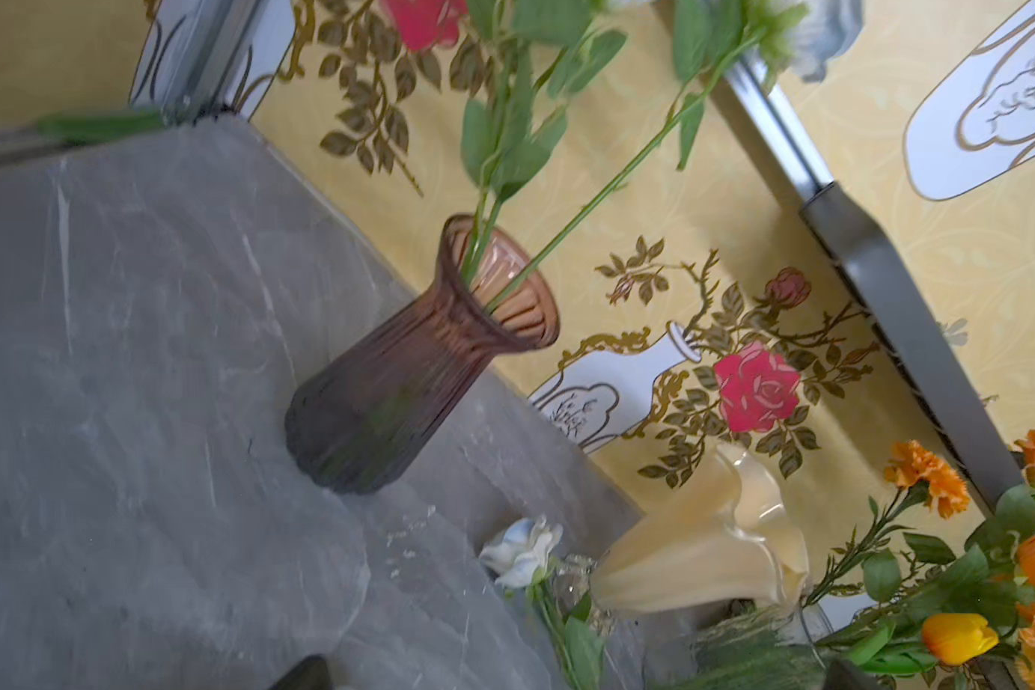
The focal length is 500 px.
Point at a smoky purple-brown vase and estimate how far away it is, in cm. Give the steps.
Pixel: (363, 417)
Endpoints: (320, 484), (525, 253)
Apparent size = √((525 − 320)² + (484 − 253)²) = 309 px
Physical size ≈ 22.6 cm
Depth = focal length × physical size / apparent size = 500 × 22.6 / 309 = 36.6 cm
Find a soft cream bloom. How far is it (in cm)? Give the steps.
Pixel: (517, 554)
Endpoints: (495, 573), (562, 528)
Apparent size = √((562 − 495)² + (573 − 528)²) = 81 px
Physical size ≈ 7.5 cm
Depth = focal length × physical size / apparent size = 500 × 7.5 / 81 = 46.3 cm
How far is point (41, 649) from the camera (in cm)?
24.6
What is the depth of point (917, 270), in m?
0.538
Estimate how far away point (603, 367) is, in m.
0.655
